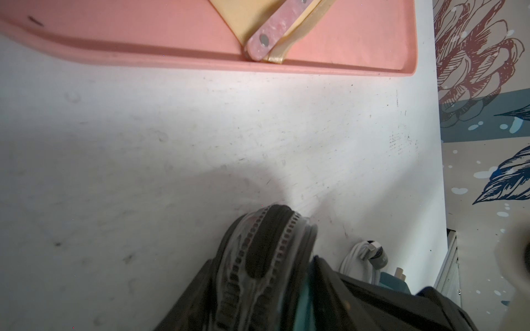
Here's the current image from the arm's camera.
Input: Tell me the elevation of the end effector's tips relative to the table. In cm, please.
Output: 1.9 cm
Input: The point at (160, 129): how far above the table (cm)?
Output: 0.0 cm
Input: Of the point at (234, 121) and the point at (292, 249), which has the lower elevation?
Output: the point at (234, 121)
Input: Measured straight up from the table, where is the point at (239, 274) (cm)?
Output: 3.0 cm
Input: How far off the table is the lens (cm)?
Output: 9.6 cm
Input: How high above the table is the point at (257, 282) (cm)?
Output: 3.6 cm
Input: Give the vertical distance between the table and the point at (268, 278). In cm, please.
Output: 3.9 cm
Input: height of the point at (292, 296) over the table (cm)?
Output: 4.6 cm
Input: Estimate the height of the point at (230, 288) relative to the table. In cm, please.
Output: 2.9 cm
